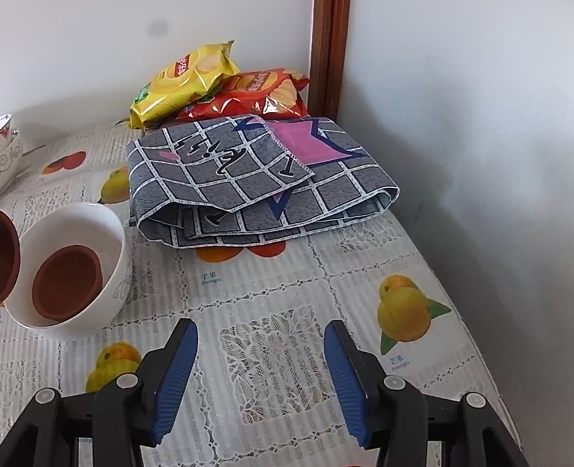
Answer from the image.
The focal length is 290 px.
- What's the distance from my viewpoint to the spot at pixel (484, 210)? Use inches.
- It's 12.6 in away.
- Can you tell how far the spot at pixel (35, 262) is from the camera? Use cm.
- It's about 18.5 cm away.
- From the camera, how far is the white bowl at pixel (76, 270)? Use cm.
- The depth is 19.3 cm.
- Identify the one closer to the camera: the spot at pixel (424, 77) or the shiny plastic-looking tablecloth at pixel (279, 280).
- I'd say the shiny plastic-looking tablecloth at pixel (279, 280).
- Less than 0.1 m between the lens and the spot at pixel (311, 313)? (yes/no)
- no
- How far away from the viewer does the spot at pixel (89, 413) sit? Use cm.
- 5.5 cm, roughly.
